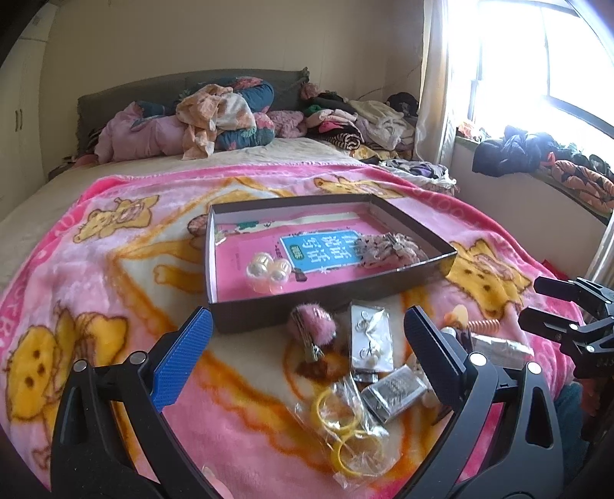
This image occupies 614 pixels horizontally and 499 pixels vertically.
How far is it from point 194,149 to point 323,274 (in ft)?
3.16

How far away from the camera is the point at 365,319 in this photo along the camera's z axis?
7.91 inches

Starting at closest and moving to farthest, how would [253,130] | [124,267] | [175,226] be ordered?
[124,267], [175,226], [253,130]

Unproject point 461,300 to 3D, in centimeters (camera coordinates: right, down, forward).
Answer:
(19.1, 6.9, 24.0)

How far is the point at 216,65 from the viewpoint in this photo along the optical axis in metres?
1.56

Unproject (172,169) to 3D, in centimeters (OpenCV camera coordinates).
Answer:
(-50.5, -28.1, 75.6)

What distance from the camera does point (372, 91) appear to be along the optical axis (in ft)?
6.87

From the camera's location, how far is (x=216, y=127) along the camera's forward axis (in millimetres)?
1017

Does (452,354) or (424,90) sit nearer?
(452,354)

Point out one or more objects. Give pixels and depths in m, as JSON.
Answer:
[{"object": "silver packet", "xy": [394, 391], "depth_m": 0.143}, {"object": "pink bear blanket", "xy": [114, 268], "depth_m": 0.240}, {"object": "dark shallow box", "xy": [325, 299], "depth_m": 0.212}, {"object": "pink pom-pom clip", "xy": [313, 324], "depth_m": 0.177}, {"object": "earring card", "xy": [371, 341], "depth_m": 0.184}]

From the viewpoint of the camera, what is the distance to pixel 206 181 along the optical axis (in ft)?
1.74

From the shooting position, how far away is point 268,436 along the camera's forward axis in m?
0.12

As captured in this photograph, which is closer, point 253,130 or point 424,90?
point 253,130

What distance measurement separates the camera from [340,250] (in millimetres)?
323

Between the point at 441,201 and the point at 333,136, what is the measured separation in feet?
4.07

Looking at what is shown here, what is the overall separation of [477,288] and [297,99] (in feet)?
6.68

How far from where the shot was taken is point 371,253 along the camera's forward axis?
0.28m

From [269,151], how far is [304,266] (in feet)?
3.00
